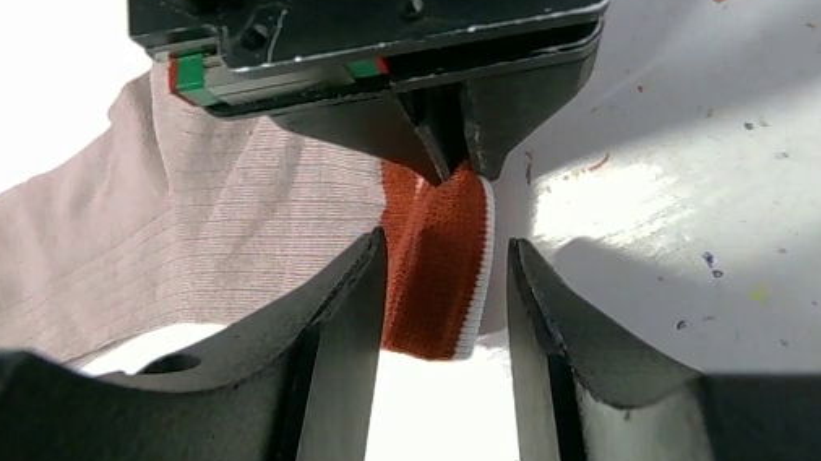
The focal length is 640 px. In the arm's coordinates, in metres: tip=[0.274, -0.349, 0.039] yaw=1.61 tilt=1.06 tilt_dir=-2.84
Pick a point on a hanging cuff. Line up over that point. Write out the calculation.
Hanging cuff: at (434, 270)
Spot straight below the gripper: (463, 250)
Error right in the picture ≈ -0.007 m
Error up in the picture ≈ -0.005 m
Picture right, in the arm's axes = (cos(yaw), sin(yaw)) = (cos(1.61), sin(1.61)) = (-0.039, 0.999)
Picture up, in the arm's axes = (-sin(yaw), cos(yaw)) = (-0.999, -0.039)
Move = error right * picture right + error up * picture up = -0.007 * (-0.039, 0.999) + (-0.005) * (-0.999, -0.039) = (0.005, -0.007) m
Target = tip + move = (0.274, -0.349) + (0.005, -0.007) = (0.279, -0.356) m
Length of the move = sqrt(0.005^2 + (-0.007)^2) = 0.009 m
Lined up before the move (within 0.02 m)? 0.009 < 0.02, so yes
